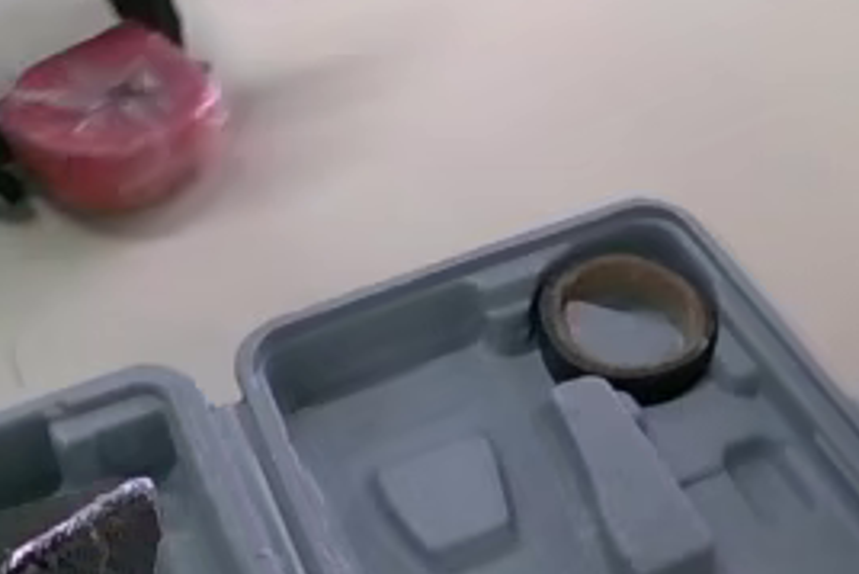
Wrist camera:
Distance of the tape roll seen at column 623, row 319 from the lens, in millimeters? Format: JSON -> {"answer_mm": 307}
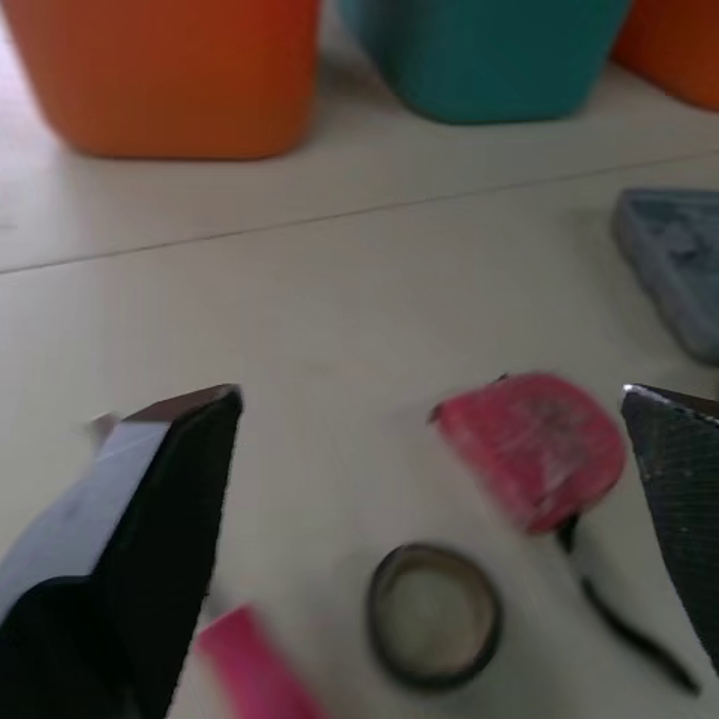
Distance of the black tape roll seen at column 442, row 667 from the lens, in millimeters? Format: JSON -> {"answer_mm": 169}
